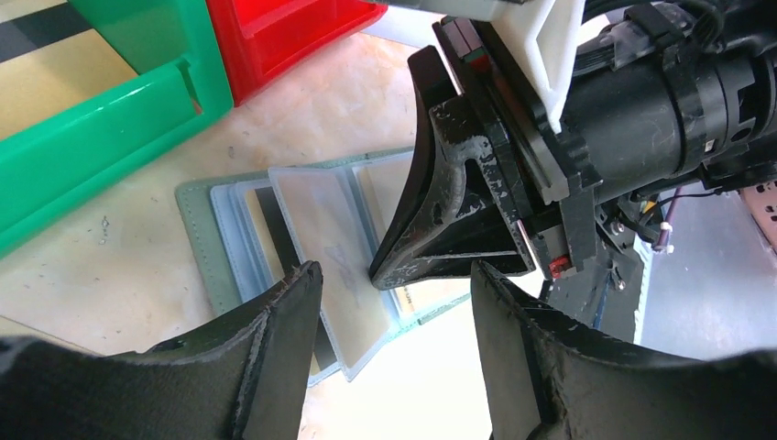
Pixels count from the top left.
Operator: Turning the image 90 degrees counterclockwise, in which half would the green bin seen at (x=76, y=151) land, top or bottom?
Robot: bottom
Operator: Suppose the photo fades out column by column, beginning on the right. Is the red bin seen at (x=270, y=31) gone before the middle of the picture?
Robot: no
